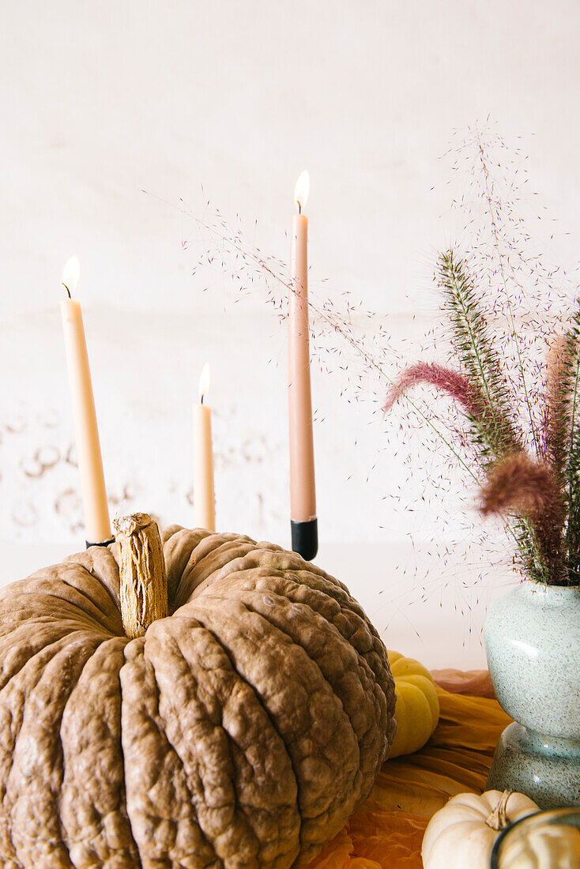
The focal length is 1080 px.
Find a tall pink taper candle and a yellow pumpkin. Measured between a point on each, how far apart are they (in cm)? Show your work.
Tall pink taper candle: pixel (301, 388), depth ~ 91.4 cm
Yellow pumpkin: pixel (412, 704), depth ~ 89.3 cm
Difference across the image ~ 27.8 cm
Depth difference = 91.4 - 89.3 = 2.1 cm
Total distance = sqrt(difference across the image**2 + depth difference**2) = sqrt(27.8**2 + 2.1**2) = 27.9 cm
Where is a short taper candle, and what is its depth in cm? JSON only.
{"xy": [204, 458], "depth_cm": 100.6}
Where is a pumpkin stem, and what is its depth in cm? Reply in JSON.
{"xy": [141, 573], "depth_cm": 77.3}
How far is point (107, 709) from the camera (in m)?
0.696
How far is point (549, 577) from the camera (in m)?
0.790
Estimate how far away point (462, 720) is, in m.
0.943
